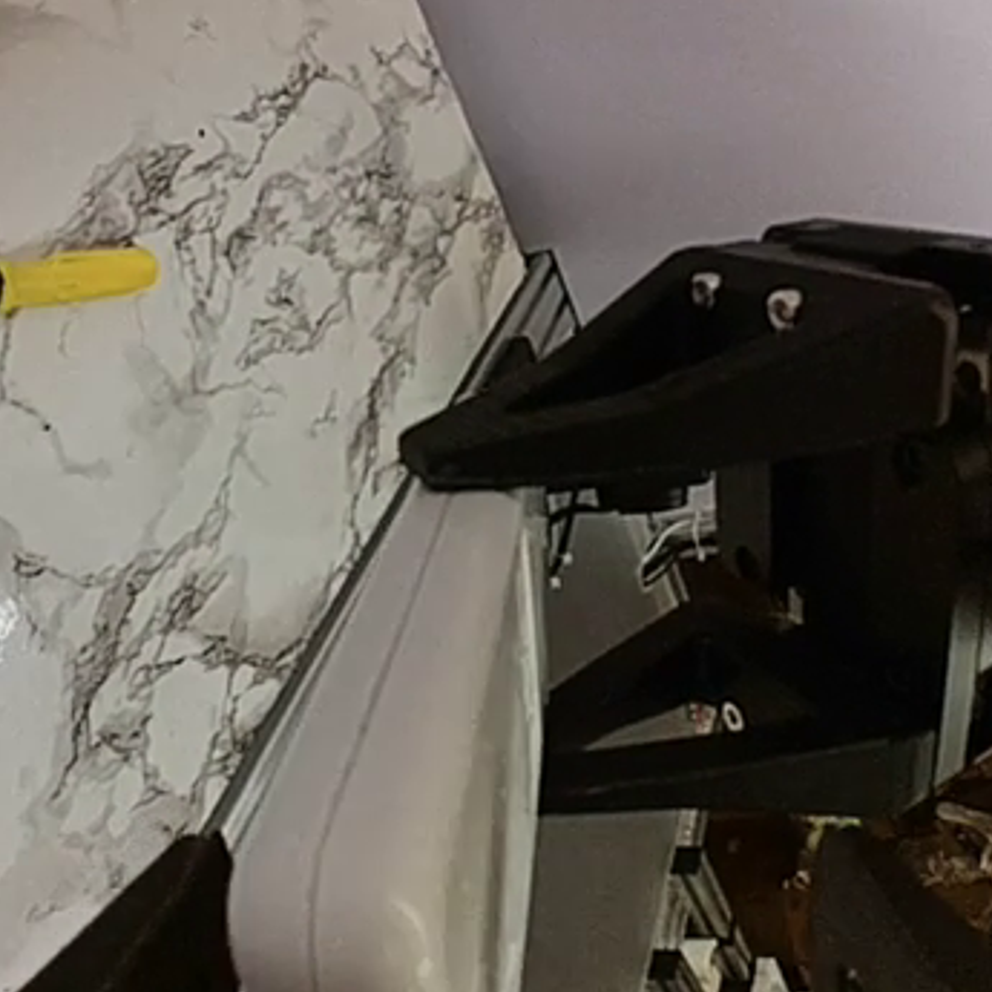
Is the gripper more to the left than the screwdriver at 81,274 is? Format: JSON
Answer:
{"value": false}
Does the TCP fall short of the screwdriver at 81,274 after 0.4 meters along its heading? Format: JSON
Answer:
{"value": false}
